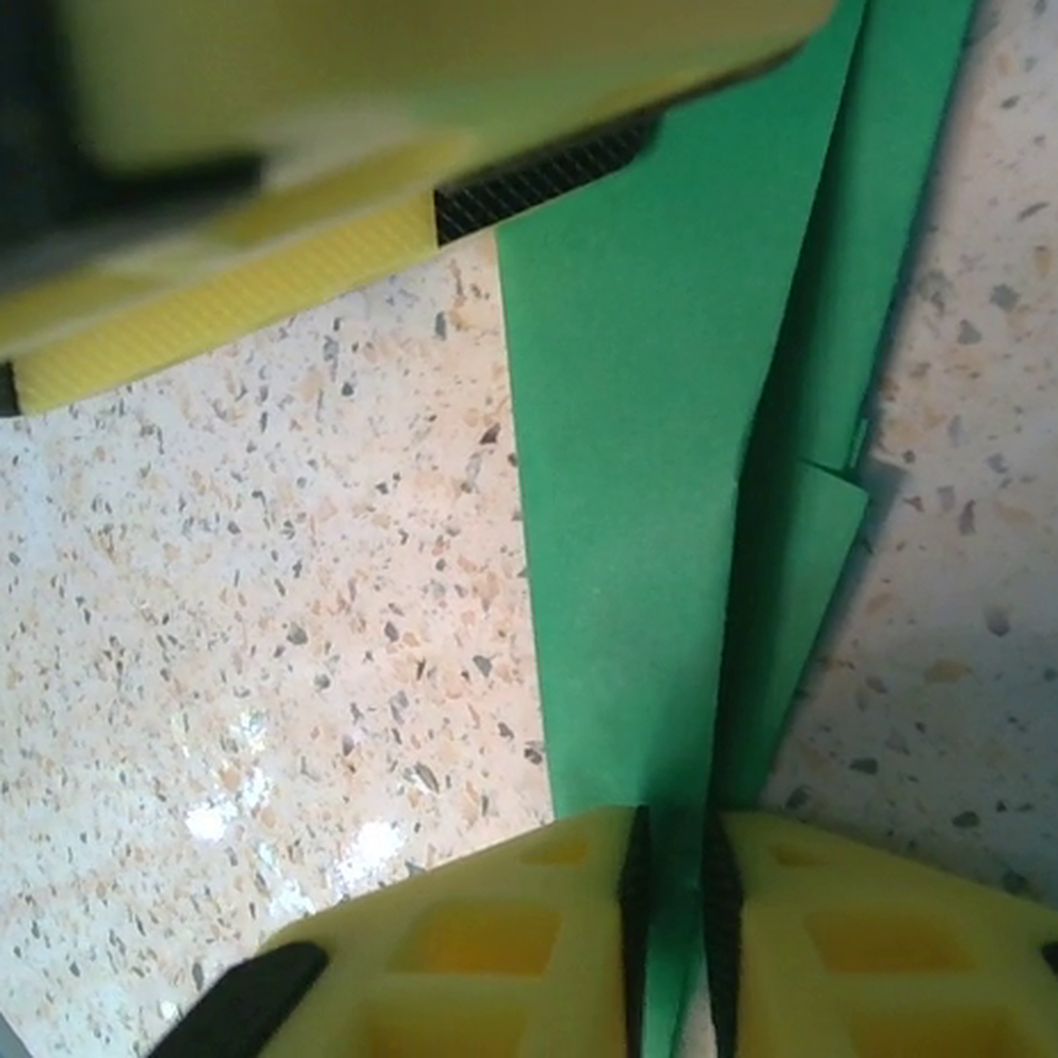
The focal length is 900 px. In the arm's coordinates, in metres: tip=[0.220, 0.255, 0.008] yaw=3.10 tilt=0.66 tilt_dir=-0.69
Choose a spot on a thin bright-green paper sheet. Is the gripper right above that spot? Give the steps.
Thin bright-green paper sheet: pixel (700, 298)
Spot straight below the gripper: (679, 851)
Offset right in the image ≈ 0.004 m
Offset up in the image ≈ 0.056 m
Image right, in the arm's axes = (cos(yaw), sin(yaw)) = (cos(3.10), sin(3.10)) = (-0.999, 0.042)
Image up, in the arm's axes = (-sin(yaw), cos(yaw)) = (-0.042, -0.999)
Move = offset right × image right + offset up × image up = 0.004 × (-0.999, 0.042) + 0.056 × (-0.042, -0.999) = (-0.006, -0.056) m
New position = tip + move = (0.220, 0.255) + (-0.006, -0.056) = (0.214, 0.199) m
Length of the move = √((-0.006)² + (-0.056)²) = 0.056 m
Lined up (within 0.02 m)? 0.056 ≥ 0.02, so no
